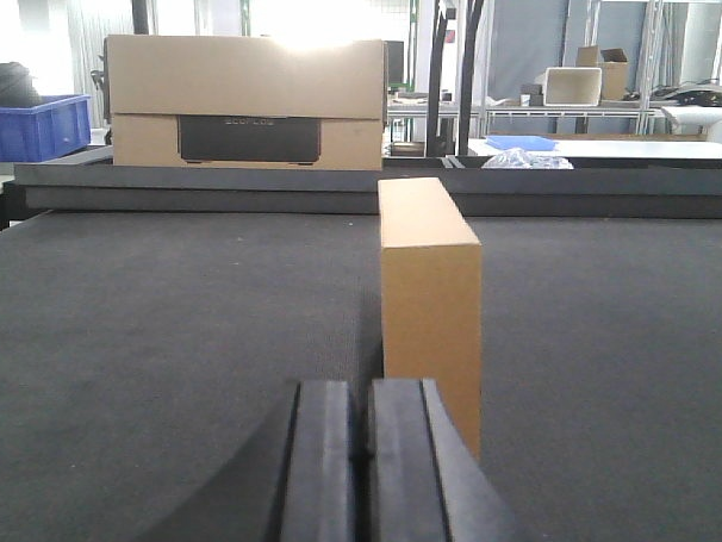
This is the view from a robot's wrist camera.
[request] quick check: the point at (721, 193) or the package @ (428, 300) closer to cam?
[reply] the package @ (428, 300)
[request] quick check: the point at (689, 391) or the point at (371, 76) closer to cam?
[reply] the point at (689, 391)
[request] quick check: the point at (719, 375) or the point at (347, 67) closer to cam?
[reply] the point at (719, 375)
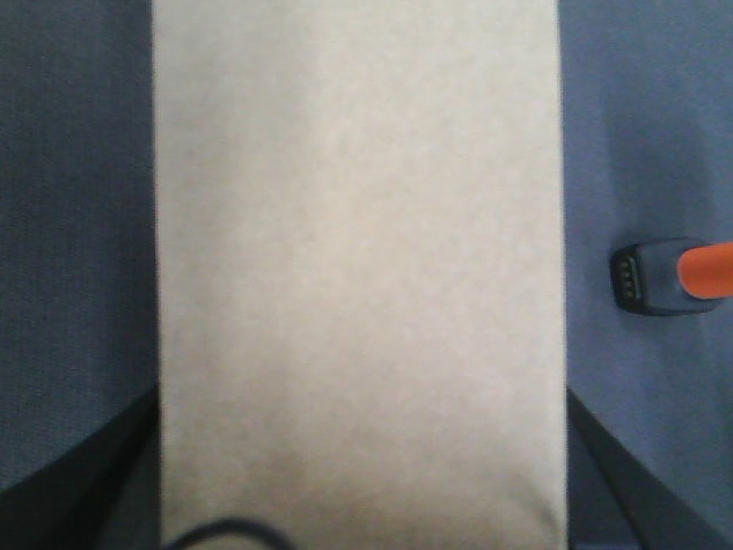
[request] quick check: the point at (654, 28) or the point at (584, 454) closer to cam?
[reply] the point at (584, 454)
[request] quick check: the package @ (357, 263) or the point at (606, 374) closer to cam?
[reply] the package @ (357, 263)
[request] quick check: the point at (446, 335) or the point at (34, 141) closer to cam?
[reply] the point at (446, 335)
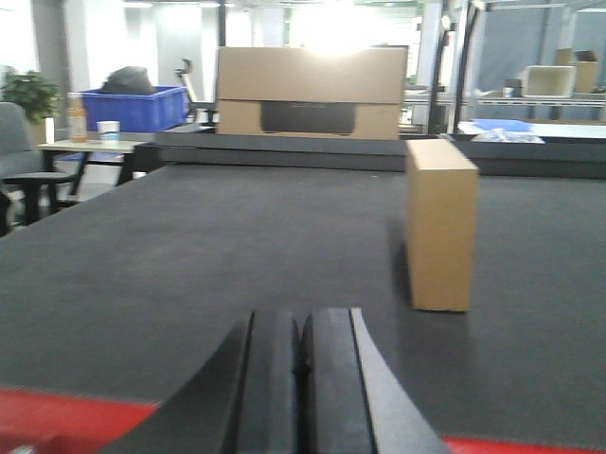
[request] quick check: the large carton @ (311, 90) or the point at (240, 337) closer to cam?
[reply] the point at (240, 337)
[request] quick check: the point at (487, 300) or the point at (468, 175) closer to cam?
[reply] the point at (468, 175)
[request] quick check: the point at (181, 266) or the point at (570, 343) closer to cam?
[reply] the point at (570, 343)
